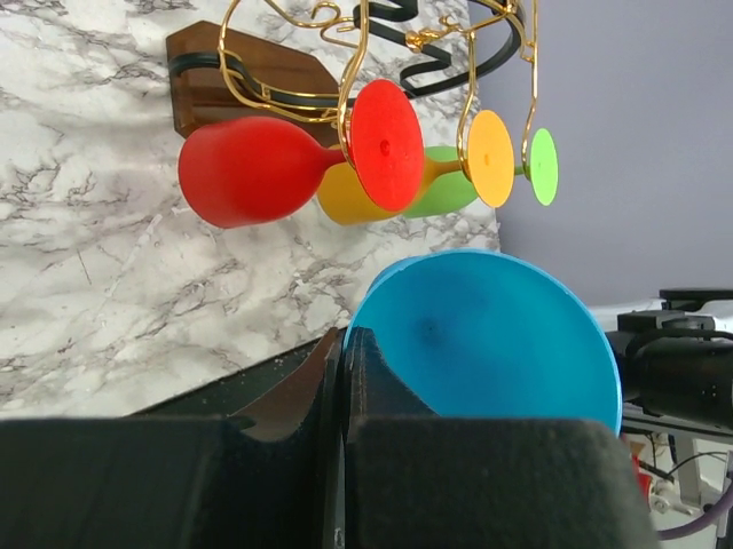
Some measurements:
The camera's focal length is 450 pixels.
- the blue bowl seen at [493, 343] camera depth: 0.176 meters
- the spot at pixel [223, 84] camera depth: 0.453 meters
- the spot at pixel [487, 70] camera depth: 0.446 meters
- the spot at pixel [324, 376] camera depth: 0.099 meters
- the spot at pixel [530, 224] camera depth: 0.882 meters
